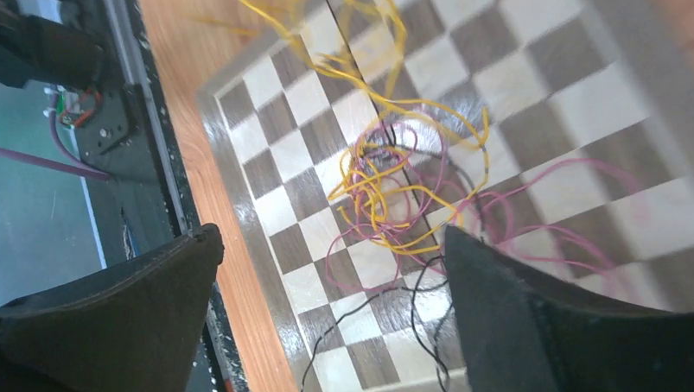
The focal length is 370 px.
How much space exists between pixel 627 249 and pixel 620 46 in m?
0.100

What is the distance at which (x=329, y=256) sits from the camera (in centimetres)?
25.9

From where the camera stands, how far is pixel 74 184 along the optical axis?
442 mm

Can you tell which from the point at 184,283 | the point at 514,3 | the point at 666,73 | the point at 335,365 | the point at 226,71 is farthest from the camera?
the point at 226,71

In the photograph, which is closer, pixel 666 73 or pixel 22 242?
pixel 666 73

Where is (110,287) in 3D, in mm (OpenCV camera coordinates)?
(-54, 21, 83)

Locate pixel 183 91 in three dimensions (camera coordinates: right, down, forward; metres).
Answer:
(-0.160, -0.103, 0.357)

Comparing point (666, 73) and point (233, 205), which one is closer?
point (666, 73)

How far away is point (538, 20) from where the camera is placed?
0.195 meters

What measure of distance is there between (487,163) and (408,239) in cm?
6.5

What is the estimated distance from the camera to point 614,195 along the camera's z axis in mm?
183

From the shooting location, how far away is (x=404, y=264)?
234mm

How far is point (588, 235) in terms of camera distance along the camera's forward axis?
7.42 inches

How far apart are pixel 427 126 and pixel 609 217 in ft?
0.344

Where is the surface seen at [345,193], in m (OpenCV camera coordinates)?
(-0.001, -0.002, 0.251)

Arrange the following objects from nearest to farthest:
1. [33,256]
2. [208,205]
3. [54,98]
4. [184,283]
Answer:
[184,283] < [208,205] < [54,98] < [33,256]

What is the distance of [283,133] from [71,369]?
0.219 meters

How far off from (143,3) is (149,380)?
1.357 ft

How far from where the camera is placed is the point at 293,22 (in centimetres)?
26.4

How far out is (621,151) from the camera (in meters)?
0.181

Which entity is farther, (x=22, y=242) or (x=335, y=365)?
(x=22, y=242)

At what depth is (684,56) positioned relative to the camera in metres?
0.169

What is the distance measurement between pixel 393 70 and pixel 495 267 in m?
0.166
